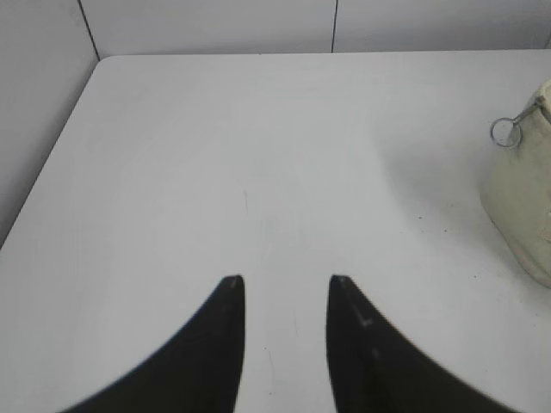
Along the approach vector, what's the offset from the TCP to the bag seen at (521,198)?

Around 0.27m.

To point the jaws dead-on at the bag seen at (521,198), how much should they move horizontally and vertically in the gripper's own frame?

0.22m right and 0.07m down.

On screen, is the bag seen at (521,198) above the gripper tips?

Yes.

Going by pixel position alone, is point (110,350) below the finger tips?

Yes.

